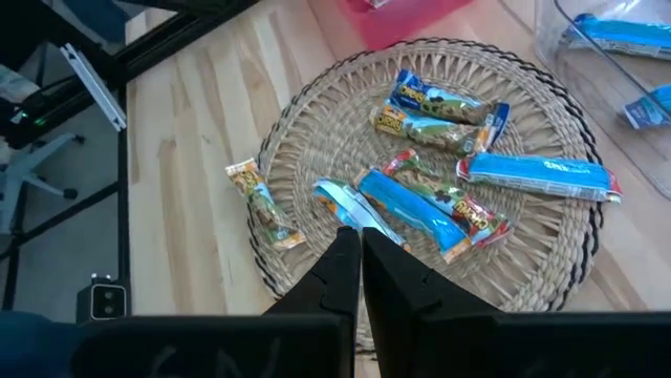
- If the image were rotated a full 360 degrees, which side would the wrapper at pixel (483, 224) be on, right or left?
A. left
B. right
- B
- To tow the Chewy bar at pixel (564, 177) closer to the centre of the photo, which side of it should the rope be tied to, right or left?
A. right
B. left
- B
